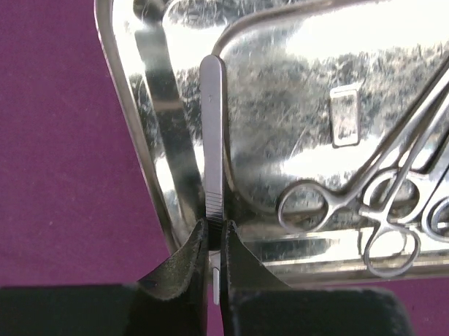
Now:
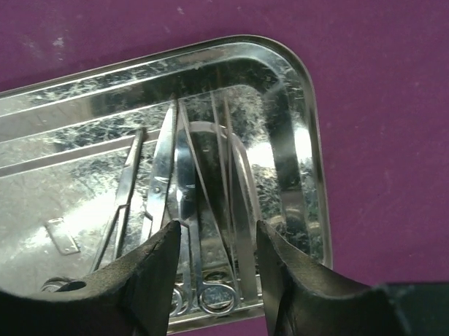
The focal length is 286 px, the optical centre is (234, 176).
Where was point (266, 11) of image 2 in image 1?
out of view
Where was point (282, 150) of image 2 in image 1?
out of view
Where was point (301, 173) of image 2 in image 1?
out of view
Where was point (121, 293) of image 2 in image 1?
on the gripper
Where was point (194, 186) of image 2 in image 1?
out of view
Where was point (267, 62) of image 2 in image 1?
out of view
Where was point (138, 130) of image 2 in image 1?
out of view
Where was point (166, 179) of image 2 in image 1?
out of view
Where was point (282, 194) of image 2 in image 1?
out of view
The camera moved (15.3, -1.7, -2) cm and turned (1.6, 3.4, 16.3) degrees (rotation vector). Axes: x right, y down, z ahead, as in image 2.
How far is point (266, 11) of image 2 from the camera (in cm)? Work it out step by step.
Match in image 1: out of view, so can't triangulate
Depth by eye: about 13.1 cm
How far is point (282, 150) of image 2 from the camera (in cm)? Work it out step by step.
Match in image 1: out of view, so can't triangulate
Depth by eye: about 15.4 cm
